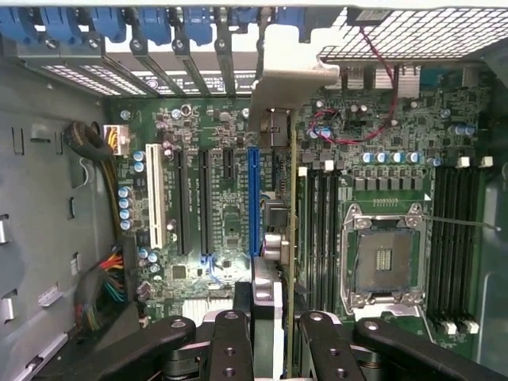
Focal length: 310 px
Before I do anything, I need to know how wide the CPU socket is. 7.7 cm
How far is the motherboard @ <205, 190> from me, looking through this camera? 26.6 cm
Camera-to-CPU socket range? 27.7 cm
